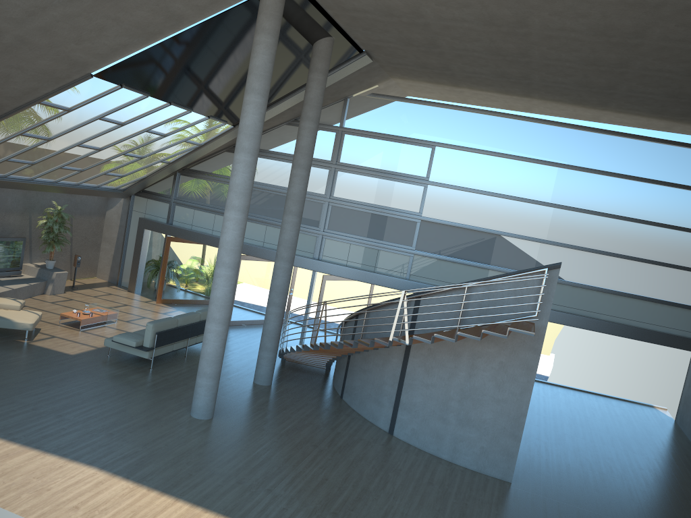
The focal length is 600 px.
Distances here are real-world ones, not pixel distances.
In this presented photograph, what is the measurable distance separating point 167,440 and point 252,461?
4.31 ft

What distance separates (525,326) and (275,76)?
7362 mm

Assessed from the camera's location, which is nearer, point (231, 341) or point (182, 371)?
point (182, 371)

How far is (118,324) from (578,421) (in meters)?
11.0

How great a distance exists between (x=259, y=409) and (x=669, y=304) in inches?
394

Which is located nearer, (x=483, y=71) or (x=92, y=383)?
(x=92, y=383)

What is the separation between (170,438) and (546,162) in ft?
34.5

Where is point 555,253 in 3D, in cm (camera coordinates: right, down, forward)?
(512, -12, 1458)

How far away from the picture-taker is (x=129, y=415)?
946 centimetres

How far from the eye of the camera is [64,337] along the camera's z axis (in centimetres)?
1265

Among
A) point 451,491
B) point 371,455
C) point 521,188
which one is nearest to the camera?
point 451,491

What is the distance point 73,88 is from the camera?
34.2 feet

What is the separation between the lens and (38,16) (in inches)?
321

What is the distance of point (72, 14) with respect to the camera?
8321 mm

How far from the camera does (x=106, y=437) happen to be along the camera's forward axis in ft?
28.1

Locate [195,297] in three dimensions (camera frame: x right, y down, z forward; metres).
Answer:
(-4.54, 1.15, 18.08)

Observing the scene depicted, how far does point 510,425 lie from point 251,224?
9367 mm

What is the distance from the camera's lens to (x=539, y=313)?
9396 mm

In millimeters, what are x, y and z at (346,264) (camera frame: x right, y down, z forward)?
(26, 132, 15593)

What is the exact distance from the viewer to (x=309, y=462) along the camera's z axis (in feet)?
29.6

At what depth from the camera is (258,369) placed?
12030 millimetres

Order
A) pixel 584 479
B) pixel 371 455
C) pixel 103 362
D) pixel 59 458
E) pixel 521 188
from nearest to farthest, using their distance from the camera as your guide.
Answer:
pixel 59 458 → pixel 371 455 → pixel 584 479 → pixel 103 362 → pixel 521 188

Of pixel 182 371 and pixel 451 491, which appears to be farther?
pixel 182 371
